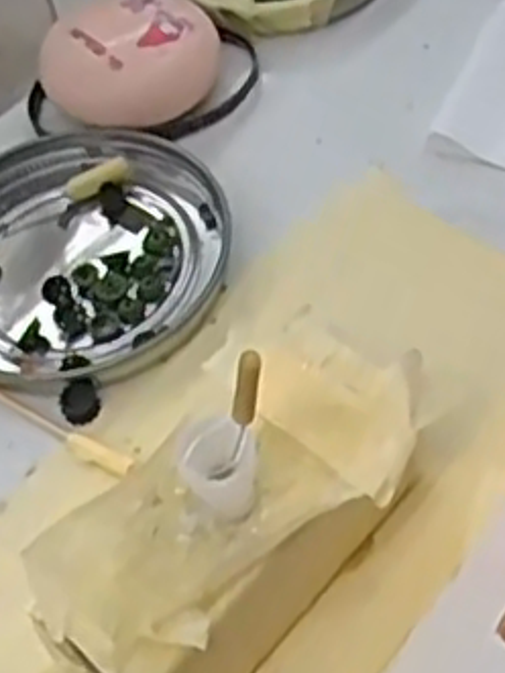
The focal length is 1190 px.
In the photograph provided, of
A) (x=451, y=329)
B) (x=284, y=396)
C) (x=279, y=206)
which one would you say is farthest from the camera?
(x=279, y=206)

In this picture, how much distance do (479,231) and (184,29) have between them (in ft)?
0.326

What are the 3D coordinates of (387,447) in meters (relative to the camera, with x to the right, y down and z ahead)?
(0.026, 0.021, 0.226)

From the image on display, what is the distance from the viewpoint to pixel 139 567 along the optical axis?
22.2 centimetres

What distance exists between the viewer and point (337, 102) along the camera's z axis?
0.330 meters

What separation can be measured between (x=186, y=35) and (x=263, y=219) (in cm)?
5.7

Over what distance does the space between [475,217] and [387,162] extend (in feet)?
0.102

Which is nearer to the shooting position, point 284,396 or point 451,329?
point 284,396

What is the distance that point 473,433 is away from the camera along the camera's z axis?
26.4cm

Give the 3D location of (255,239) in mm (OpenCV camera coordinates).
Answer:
(1, -25, 306)

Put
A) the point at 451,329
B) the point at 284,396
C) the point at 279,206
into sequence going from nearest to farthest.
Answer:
the point at 284,396 → the point at 451,329 → the point at 279,206

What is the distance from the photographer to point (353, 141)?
323mm

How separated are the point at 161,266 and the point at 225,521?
97 mm

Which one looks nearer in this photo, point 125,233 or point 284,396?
point 284,396

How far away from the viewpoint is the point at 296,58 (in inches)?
13.49

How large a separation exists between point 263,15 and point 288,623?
0.181 meters

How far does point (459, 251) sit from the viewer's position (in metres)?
0.295

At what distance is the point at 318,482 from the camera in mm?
227

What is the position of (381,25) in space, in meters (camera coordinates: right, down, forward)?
(0.038, -0.091, 0.346)

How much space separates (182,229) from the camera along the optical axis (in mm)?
309

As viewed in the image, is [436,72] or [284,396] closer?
[284,396]

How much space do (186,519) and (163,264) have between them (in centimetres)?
9.5

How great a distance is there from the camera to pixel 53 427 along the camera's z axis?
0.281 meters
